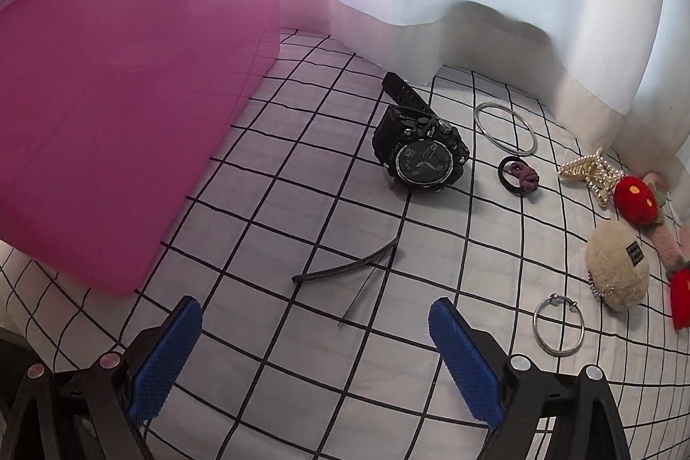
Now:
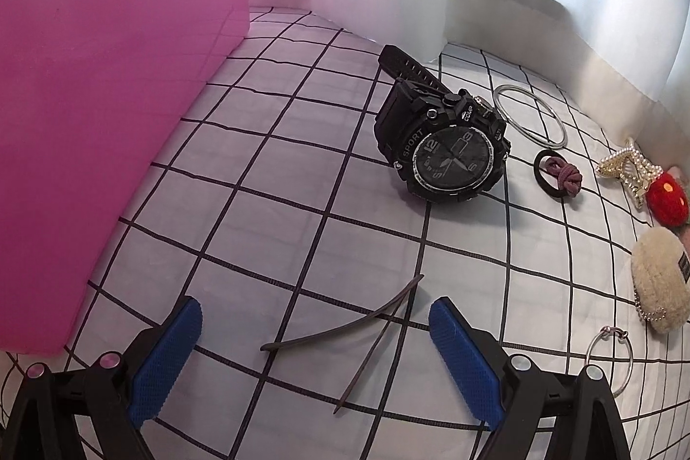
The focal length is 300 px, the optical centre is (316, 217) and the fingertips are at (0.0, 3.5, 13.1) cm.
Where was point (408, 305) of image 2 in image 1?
[390, 259]
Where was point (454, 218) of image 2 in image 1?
[427, 203]
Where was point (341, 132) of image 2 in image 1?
[350, 141]
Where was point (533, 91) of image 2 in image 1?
[512, 107]
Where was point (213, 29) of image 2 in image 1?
[251, 51]
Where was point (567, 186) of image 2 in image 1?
[524, 185]
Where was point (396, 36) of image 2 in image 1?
[396, 64]
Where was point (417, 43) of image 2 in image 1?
[414, 69]
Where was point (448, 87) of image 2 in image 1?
[433, 107]
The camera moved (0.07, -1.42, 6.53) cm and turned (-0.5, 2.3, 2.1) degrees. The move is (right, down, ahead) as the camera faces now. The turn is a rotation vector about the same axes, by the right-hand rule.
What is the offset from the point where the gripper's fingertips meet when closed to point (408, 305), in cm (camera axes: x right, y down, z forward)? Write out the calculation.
In image 1: (390, 259)
Lens distortion: small
With the camera's turn undone = (390, 259) rotated by (0.5, -2.3, -2.1) degrees = (379, 253)
Parallax in y = 253 - 305 = -52 px
Pixels from centre = 253 - 217 = 36 px
Depth = (focal length · move down - pixels from centre · move ahead) / parallax = (300 · (-1.42) - 36 · 6.53) / (-52) = (-426 - 235.08) / (-52) = -661.08 / (-52) = 12.7 cm
Right of the camera ≈ 4.1 cm
Down from the camera ≈ 4.0 cm
Offset = (right, down, depth) - fingertips = (4.1, 4.0, 12.7) - (0.0, 3.5, 13.1) = (4.1, 0.5, -0.4) cm
Between the fingers? maybe
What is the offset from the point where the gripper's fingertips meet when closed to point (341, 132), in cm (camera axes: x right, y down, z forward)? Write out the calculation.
In image 1: (350, 141)
Lens distortion: small
With the camera's turn undone = (350, 141) rotated by (0.5, -2.3, -2.1) degrees = (335, 138)
Parallax in x = 335 - 341 = -6 px, too small to triangulate
Estimated depth ≈ 16.8 cm
Right of the camera ≈ 1.5 cm
Down from the camera ≈ -4.9 cm
Offset = (right, down, depth) - fingertips = (1.5, -4.9, 16.8) - (0.0, 3.5, 13.1) = (1.5, -8.4, 3.7) cm
Between the fingers? no
